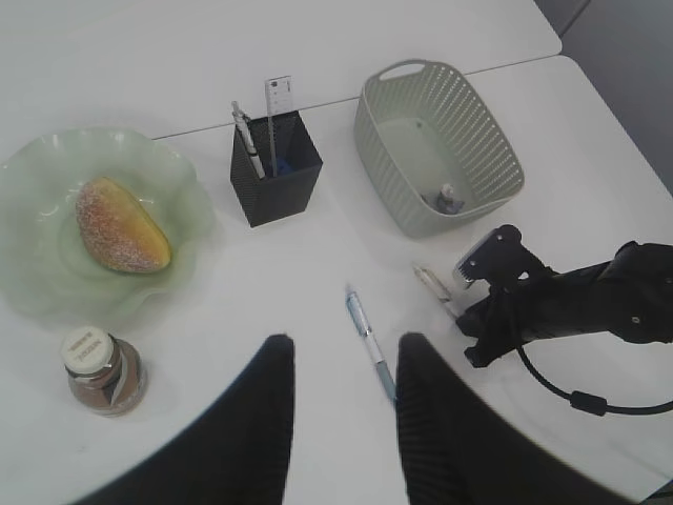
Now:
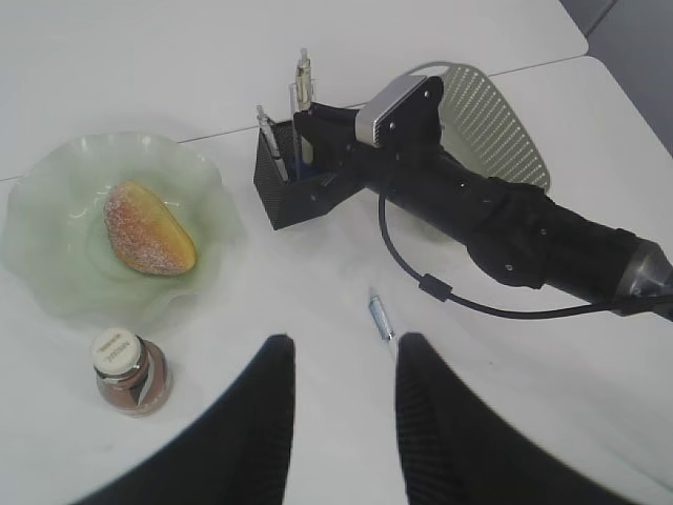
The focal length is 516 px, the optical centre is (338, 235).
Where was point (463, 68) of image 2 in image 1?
[438, 67]
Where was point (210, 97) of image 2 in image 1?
[186, 93]
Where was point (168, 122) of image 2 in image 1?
[142, 118]
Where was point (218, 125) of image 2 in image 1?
[193, 122]
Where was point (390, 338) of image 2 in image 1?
[367, 334]
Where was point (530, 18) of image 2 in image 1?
[505, 17]
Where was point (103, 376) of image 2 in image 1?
[74, 375]
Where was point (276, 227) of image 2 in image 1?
[252, 225]
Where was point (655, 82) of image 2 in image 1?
[627, 81]
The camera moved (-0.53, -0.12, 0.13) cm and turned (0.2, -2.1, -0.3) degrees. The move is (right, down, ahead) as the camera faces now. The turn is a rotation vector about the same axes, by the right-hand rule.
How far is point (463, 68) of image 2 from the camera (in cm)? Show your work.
Same point in image 1: (438, 67)
Lens distortion: small
Without the rotation = (438, 67) rotated by (-0.2, 2.1, 0.3) degrees = (459, 68)
Shift in x = 459 − 463 = -4 px, too small to triangulate
Depth ≈ 67.8 cm
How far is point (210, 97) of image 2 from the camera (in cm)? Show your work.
Same point in image 1: (186, 93)
Lens distortion: small
Without the rotation = (186, 93) rotated by (-0.2, 2.1, 0.3) degrees = (207, 96)
Shift in x = 207 − 210 = -3 px, too small to triangulate
Depth ≈ 69.0 cm
